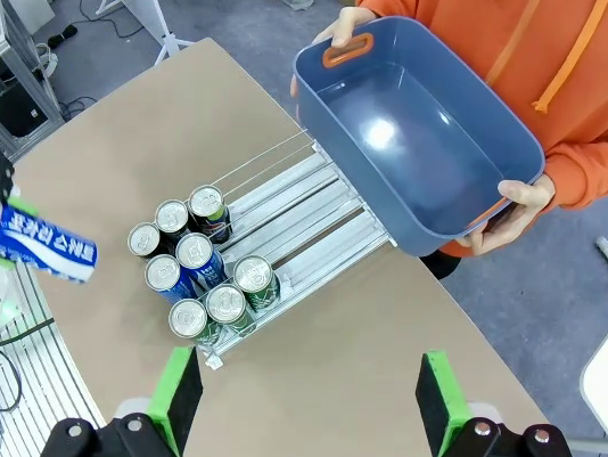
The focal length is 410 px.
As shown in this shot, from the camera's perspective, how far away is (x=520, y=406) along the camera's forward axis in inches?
22.66

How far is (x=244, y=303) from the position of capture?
1.702 ft

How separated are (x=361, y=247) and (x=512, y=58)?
0.385m

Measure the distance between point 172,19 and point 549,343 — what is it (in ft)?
8.644

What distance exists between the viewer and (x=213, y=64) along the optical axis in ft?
2.838

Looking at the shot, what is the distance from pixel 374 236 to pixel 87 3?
285.7 cm

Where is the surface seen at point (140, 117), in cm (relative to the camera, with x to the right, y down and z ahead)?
(-35.0, -23.9, 81.1)

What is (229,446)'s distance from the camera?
0.569 meters

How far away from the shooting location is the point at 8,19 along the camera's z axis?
1528mm

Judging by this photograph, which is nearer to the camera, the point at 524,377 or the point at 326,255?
the point at 326,255

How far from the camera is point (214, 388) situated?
1.983ft

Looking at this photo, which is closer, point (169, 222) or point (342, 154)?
point (342, 154)

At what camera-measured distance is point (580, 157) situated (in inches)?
17.30

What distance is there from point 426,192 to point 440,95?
14.7 centimetres

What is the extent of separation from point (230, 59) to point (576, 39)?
0.718 metres

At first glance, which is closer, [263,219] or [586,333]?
[263,219]

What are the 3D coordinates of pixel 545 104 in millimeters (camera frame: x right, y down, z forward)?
(299, -156, 431)

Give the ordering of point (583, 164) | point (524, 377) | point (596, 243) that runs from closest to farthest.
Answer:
point (583, 164) < point (524, 377) < point (596, 243)

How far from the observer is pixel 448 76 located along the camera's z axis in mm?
504

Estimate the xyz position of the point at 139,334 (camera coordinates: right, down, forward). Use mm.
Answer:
(-279, 177, 639)

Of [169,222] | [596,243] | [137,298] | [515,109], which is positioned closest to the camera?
[515,109]

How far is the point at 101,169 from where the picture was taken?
766mm

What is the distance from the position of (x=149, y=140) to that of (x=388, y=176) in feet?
1.678
